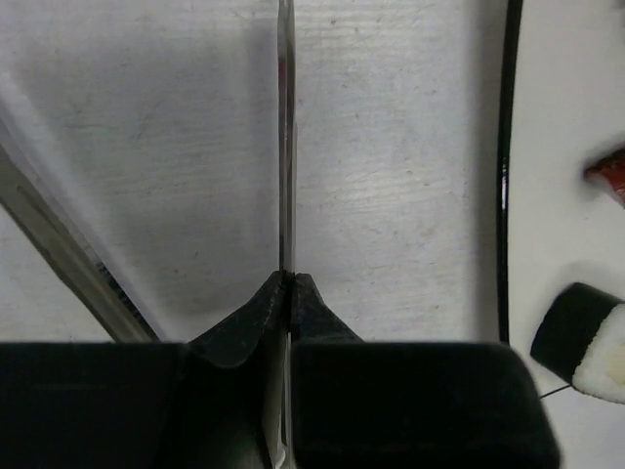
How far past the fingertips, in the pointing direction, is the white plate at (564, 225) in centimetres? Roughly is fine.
Approx. 3 cm.
